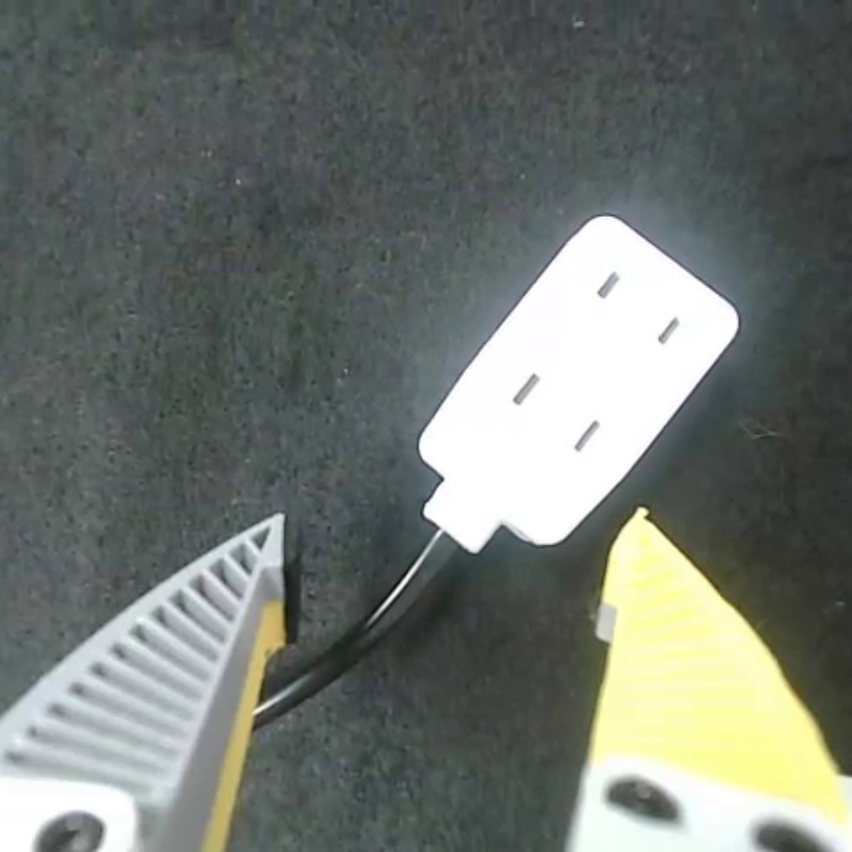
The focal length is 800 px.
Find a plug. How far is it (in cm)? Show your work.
Location: (618, 332)
Opposite edges: (454, 537), (672, 262)
Apparent size = √((672 - 454)² + (537 - 262)²) = 351 px
Physical size ≈ 5.6 cm
Depth = focal length · physical size / apparent size = 800 · 5.6 / 351 = 12.8 cm
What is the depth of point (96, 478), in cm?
15.4
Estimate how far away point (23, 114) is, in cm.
15.7
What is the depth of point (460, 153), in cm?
15.0
